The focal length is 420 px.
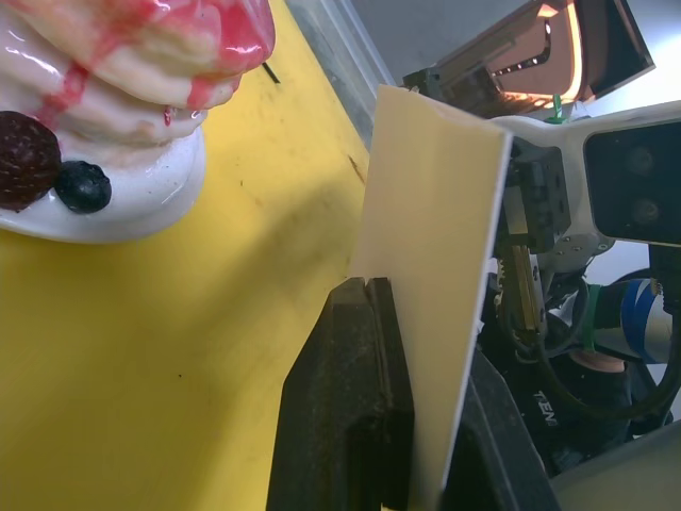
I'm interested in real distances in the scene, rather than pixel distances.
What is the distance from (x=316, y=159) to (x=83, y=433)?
235 millimetres

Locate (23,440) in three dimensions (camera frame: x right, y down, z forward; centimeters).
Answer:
(-6.4, 3.8, 8.4)

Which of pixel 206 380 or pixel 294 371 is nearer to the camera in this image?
pixel 294 371

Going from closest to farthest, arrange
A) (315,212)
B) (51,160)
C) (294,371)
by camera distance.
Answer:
(294,371) → (51,160) → (315,212)

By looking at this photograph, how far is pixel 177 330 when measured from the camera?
129 millimetres

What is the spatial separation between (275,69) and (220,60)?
0.707 feet

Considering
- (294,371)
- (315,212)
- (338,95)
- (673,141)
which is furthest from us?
(338,95)

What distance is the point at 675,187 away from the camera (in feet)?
0.428

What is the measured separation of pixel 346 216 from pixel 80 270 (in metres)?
0.205

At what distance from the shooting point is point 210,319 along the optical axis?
14.2 centimetres

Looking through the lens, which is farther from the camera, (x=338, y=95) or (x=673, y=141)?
(x=338, y=95)

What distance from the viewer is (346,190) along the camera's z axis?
1.068ft

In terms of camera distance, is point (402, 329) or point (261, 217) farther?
point (261, 217)

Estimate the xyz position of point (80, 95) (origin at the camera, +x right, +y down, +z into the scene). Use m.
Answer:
(-0.061, -0.037, 0.097)

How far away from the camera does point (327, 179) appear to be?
30.0 cm

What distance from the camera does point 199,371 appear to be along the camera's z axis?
129 mm

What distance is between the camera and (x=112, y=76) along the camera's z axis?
0.311ft

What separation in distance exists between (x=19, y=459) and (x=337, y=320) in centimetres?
7.0

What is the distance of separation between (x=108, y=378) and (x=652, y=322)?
339mm

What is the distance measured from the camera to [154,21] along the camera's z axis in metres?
0.088

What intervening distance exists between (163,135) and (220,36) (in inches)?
1.38

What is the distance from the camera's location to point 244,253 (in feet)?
0.576

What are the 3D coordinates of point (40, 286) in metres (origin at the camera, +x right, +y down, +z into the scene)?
(-0.073, 0.009, 0.101)
